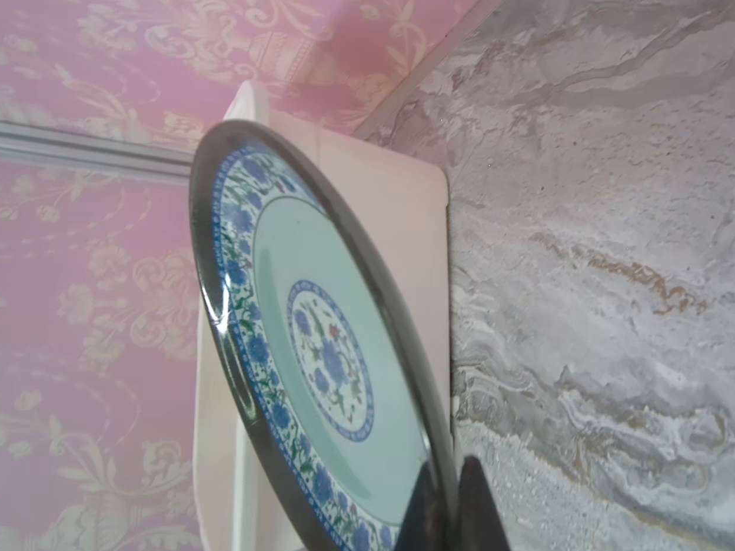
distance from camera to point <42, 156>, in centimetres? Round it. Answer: 64 cm.
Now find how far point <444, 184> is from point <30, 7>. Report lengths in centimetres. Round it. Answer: 40 cm.
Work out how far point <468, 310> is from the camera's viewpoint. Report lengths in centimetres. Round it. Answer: 34 cm.
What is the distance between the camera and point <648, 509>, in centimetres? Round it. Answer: 20 cm.
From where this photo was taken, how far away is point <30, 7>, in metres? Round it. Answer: 0.42 m.
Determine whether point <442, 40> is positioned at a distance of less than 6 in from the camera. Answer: No.
